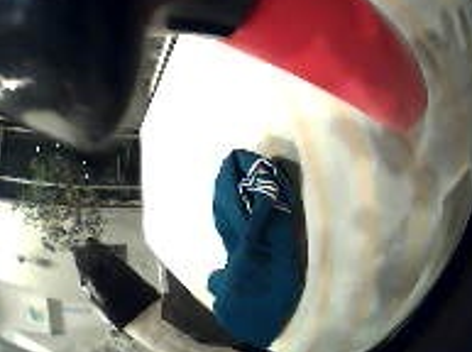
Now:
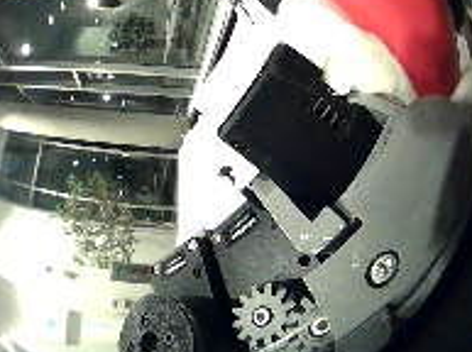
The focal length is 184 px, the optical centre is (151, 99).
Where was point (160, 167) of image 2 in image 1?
[123, 148]
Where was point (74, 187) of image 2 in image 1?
[38, 172]
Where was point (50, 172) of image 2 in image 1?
[12, 159]
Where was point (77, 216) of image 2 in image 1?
[43, 202]
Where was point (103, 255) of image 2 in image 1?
[73, 239]
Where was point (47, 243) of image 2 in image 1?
[16, 232]
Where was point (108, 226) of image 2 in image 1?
[75, 209]
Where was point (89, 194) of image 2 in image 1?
[53, 179]
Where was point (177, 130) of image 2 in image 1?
[137, 110]
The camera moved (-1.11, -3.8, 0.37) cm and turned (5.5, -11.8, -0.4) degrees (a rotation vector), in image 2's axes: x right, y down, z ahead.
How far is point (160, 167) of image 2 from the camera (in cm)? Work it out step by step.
Same point in image 1: (123, 148)
Lens distortion: small
Corrected for the turn = (123, 148) rotated by (-5.5, 11.8, 0.4) degrees = (160, 167)
Shift in x = 160 - 160 = 0 px, too small to triangulate
Depth by eye ≈ 397.6 cm
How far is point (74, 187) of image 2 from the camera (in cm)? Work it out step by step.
Same point in image 1: (38, 172)
Lens distortion: too large to triangulate
Depth by eye ≈ 233.3 cm
